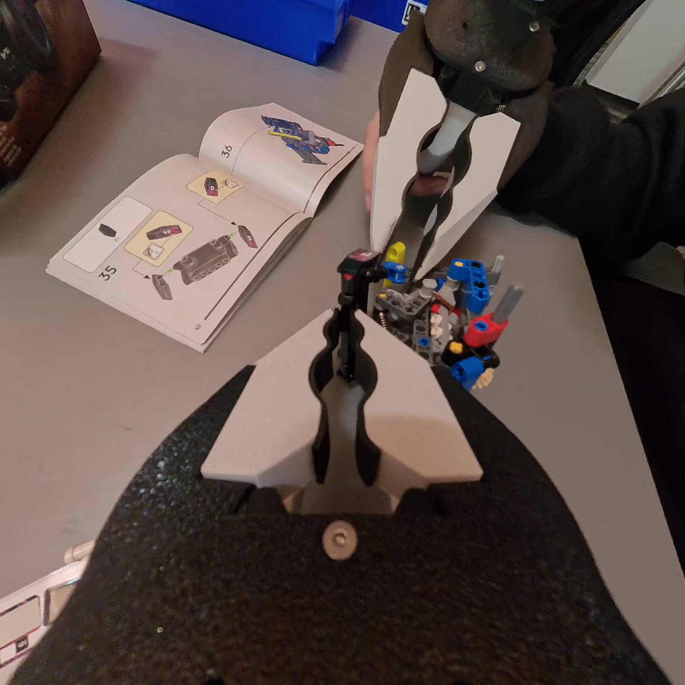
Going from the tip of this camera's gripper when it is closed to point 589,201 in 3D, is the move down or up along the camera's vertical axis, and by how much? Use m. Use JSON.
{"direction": "up", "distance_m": 0.117}

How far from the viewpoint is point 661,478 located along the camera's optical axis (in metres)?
0.19

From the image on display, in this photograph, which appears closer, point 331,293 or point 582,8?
point 331,293

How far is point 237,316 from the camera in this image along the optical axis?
7.03 inches

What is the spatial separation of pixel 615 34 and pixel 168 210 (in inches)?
170.44

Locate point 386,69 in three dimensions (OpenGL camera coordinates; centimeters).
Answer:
(2.3, 14.3, -15.0)

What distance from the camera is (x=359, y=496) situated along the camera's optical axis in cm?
14.6

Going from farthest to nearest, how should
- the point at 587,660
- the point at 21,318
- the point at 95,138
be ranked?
the point at 95,138 → the point at 21,318 → the point at 587,660

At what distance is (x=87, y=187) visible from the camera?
199mm

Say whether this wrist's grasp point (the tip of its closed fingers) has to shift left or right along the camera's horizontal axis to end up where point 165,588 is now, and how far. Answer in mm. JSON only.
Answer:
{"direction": "left", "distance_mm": 27}

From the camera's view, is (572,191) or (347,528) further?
(572,191)

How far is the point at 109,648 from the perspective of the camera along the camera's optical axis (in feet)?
0.13

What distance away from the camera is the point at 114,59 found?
273 mm

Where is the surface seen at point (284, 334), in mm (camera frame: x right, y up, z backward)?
(-36, 5, -180)

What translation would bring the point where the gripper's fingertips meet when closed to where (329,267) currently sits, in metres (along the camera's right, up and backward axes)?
(-0.010, 0.041, -0.059)

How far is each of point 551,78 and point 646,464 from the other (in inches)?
39.73

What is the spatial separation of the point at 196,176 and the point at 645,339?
363 millimetres

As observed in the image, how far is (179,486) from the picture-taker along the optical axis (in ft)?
0.20

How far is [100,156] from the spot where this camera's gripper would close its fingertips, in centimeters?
22.8

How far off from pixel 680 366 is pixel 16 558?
14.90 inches

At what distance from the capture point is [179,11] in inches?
12.91

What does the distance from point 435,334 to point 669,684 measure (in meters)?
0.11

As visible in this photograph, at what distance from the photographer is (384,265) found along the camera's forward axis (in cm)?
15.4

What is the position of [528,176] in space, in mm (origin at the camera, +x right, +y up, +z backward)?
(167, 150, -259)

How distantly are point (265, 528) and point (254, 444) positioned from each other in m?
0.02

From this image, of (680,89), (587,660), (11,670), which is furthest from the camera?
(680,89)

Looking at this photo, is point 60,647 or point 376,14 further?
point 376,14
